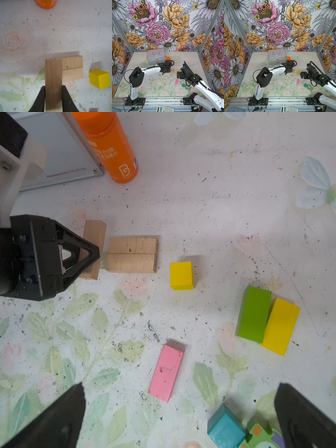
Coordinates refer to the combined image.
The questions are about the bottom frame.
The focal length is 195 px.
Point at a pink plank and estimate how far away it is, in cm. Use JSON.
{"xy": [166, 372], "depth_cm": 25.1}
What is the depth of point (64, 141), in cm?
28.7
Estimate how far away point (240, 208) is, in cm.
30.0
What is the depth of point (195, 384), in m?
0.26
